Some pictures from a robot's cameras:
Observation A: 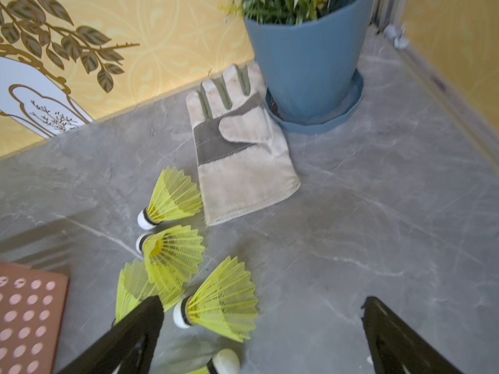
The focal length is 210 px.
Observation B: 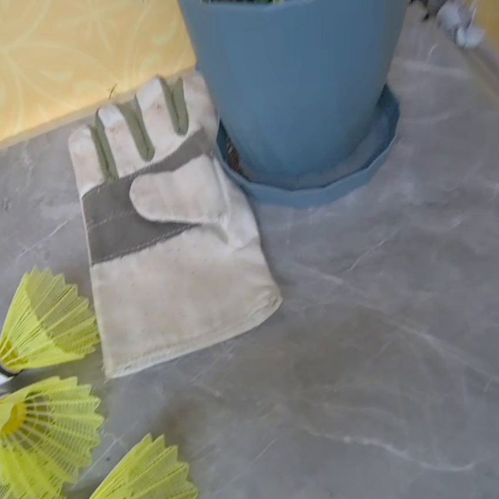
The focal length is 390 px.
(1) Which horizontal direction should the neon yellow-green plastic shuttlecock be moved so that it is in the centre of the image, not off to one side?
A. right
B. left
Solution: A.
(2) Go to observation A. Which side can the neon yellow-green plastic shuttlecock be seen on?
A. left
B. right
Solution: A.
